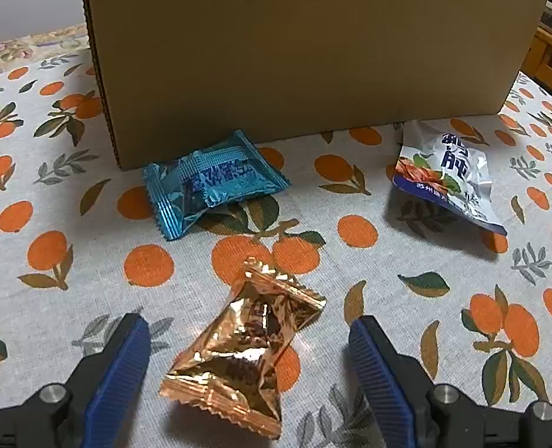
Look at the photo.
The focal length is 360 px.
How far into the scene is point (x=358, y=249), counting from the camera?
Around 15.4 cm
How far into the scene is point (x=247, y=50), counting from the camera?
Around 14.5 cm
How far into the scene is point (x=362, y=16), counting from the camera?
Around 15.0 cm
